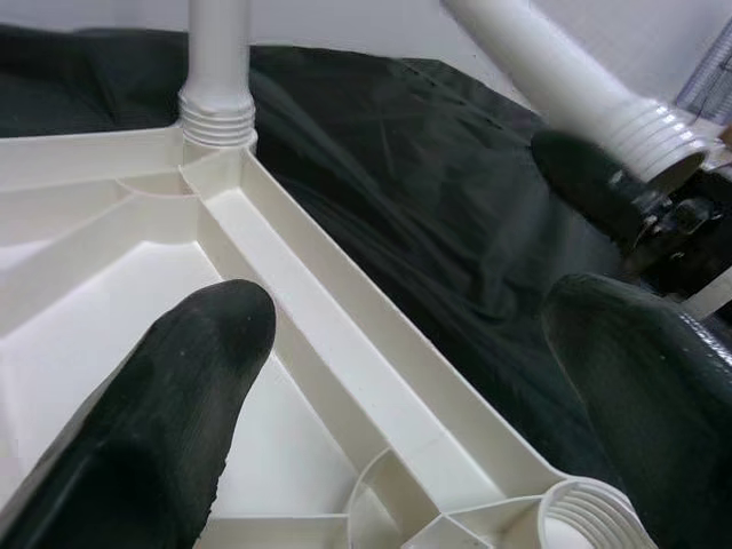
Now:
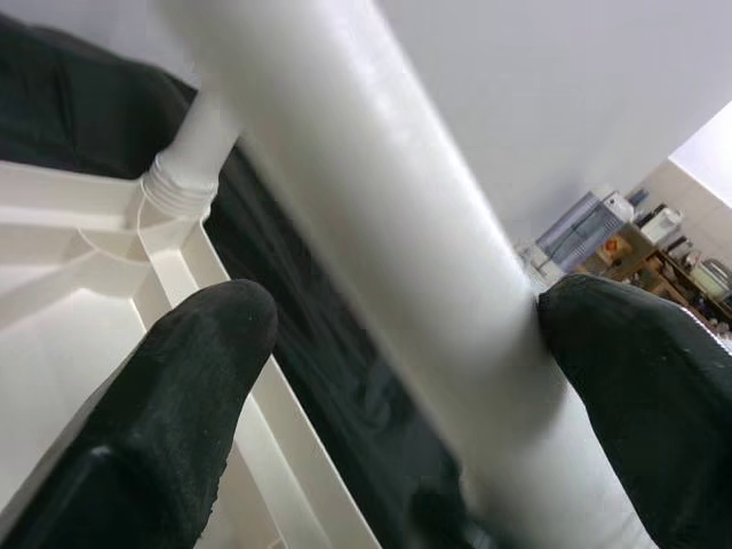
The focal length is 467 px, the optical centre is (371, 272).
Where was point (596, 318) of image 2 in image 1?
on the gripper
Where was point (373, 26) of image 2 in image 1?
out of view
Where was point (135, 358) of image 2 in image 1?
on the gripper
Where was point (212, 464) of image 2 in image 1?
on the gripper
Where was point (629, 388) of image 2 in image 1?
on the gripper
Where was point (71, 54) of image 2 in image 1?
[96, 37]
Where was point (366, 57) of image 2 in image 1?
out of view
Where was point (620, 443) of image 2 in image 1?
on the gripper
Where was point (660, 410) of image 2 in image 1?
on the gripper
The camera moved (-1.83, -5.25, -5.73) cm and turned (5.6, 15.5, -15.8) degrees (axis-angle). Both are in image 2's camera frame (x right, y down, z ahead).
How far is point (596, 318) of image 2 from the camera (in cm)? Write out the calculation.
Match in image 1: it moves with the camera, so can't triangulate
Depth: about 7.8 cm
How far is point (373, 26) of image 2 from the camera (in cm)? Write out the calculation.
Match in image 1: out of view, so can't triangulate
Depth: about 8.1 cm
